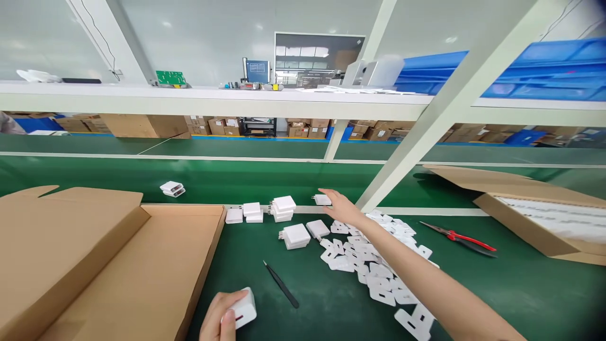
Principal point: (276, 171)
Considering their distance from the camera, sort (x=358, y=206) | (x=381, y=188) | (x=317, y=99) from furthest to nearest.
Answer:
(x=358, y=206), (x=381, y=188), (x=317, y=99)

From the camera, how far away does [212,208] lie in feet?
1.519

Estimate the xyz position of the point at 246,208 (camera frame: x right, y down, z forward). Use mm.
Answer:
(-95, 158, 479)

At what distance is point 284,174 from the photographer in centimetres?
109.8

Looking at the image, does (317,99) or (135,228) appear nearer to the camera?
(317,99)

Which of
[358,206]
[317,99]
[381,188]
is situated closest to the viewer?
[317,99]

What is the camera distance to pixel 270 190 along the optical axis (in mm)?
1228

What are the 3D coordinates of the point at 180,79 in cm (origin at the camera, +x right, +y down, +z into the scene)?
(-19.2, -24.1, 29.8)

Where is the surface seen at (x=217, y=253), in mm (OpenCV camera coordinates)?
(-161, 295, 407)

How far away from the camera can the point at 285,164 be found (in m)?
1.032

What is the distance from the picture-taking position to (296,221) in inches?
19.35

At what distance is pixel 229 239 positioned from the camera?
43.8 cm

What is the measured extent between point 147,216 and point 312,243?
1.709ft

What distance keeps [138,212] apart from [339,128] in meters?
0.888

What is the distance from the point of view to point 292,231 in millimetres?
371

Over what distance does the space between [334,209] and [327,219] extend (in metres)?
0.120

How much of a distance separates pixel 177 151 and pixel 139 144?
26.2 cm

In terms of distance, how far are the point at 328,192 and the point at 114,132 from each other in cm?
162.1

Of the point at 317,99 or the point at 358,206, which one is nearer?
the point at 317,99

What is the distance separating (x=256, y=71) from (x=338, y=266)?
10.677 feet

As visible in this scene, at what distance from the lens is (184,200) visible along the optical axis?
54.16 inches

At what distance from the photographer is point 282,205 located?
0.423 m
